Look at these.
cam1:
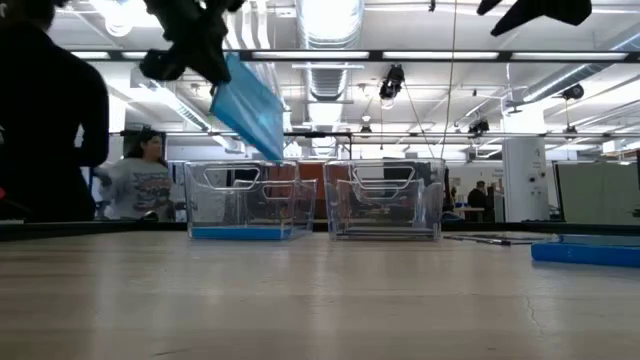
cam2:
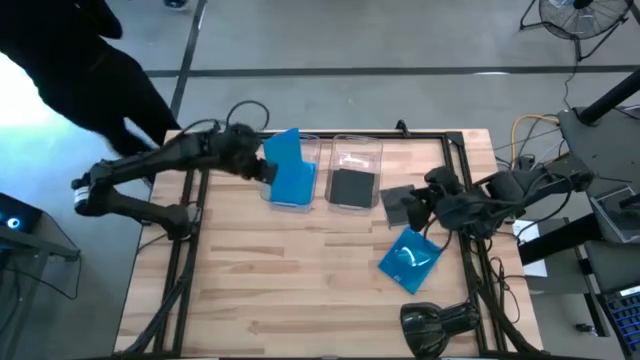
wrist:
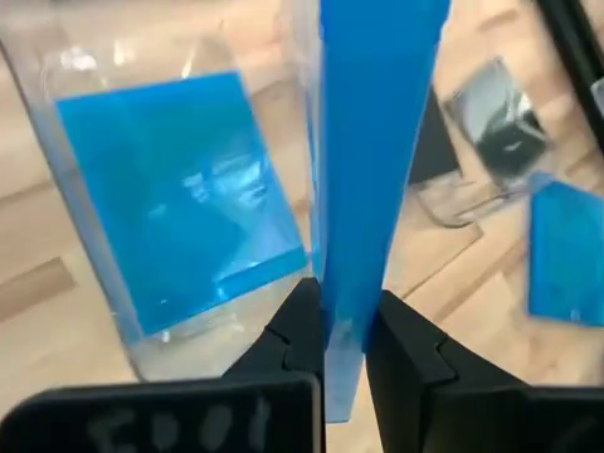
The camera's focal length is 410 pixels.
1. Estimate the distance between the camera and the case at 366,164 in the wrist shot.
61mm
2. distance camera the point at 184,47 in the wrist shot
367mm
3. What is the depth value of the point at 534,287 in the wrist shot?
482mm
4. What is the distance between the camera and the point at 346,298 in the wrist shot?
81mm
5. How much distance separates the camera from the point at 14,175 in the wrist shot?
294mm
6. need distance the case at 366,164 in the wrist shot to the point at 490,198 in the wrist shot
490mm
